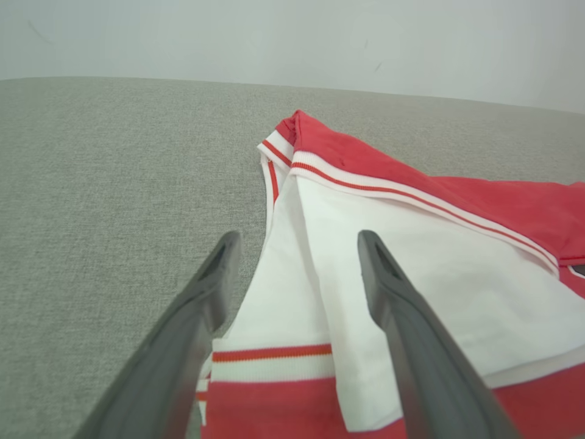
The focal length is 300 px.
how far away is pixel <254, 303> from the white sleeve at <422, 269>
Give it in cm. Approximately 8.8 cm.
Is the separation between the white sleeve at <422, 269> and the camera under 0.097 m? No.
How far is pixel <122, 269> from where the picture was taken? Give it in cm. Depth: 14.5 cm.
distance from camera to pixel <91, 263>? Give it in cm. It's roughly 14.5 cm from the lens.
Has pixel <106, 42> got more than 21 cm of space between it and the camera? Yes.
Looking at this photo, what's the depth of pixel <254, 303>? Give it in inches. Depth: 5.4 in.
